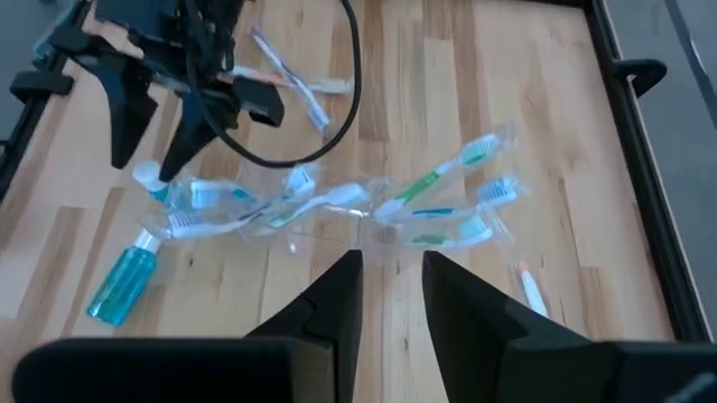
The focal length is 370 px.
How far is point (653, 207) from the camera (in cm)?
43.8
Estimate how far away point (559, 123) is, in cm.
48.9
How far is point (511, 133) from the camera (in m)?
0.473
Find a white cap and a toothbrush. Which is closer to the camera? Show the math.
White cap: at (148, 168), depth ~ 30.2 cm
Toothbrush: at (482, 149), depth ~ 24.7 cm
Compare the depths: 24.7 < 30.2
Closer: toothbrush
